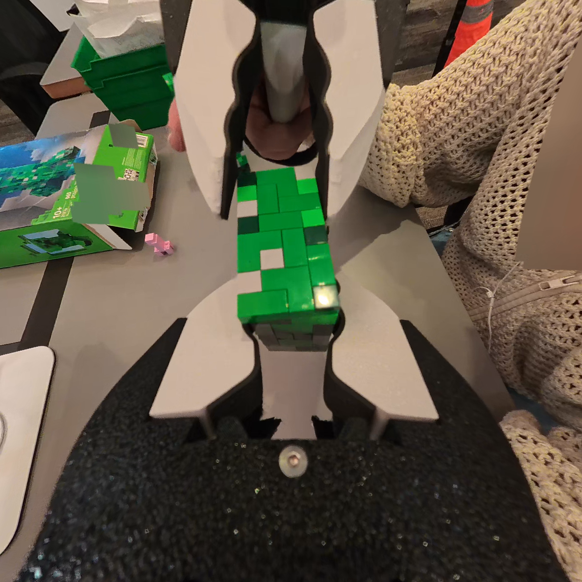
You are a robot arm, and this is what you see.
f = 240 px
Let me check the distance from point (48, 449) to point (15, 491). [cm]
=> around 4.3 centimetres
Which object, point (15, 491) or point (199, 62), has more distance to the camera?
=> point (15, 491)
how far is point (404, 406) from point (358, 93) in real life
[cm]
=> around 11.1 centimetres
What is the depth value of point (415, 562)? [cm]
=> around 3.8 centimetres
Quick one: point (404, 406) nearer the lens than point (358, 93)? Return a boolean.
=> true
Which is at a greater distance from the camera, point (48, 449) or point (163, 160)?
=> point (163, 160)
